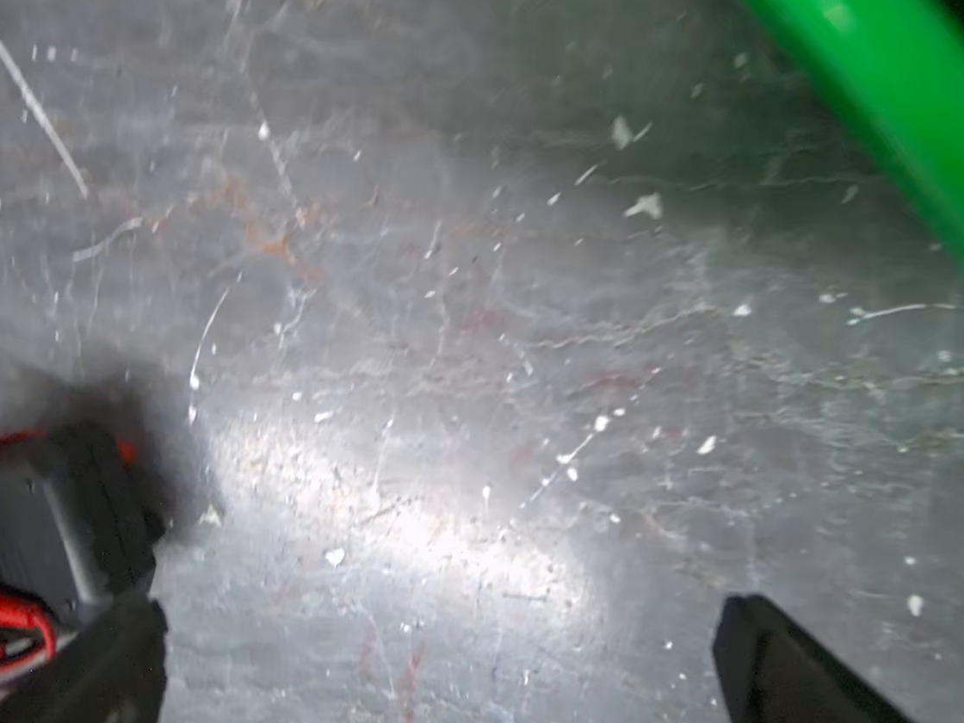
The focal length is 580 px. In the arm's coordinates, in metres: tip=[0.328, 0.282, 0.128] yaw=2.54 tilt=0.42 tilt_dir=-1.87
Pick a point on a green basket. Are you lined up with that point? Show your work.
Green basket: pixel (956, 139)
Where the gripper would land: (499, 416)
Offset right in the image ≈ 0.080 m
Offset up in the image ≈ 0.074 m
Image right, in the arm's axes = (cos(yaw), sin(yaw)) = (cos(2.54), sin(2.54)) = (-0.824, 0.566)
Image up, in the arm's axes = (-sin(yaw), cos(yaw)) = (-0.566, -0.824)
Move = offset right × image right + offset up × image up = 0.080 × (-0.824, 0.566) + 0.074 × (-0.566, -0.824) = (-0.108, -0.016) m
New position = tip + move = (0.328, 0.282) + (-0.108, -0.016) = (0.220, 0.266) m
Length of the move = √((-0.108)² + (-0.016)²) = 0.109 m
Lined up (within 0.02 m)? 0.109 ≥ 0.02, so no
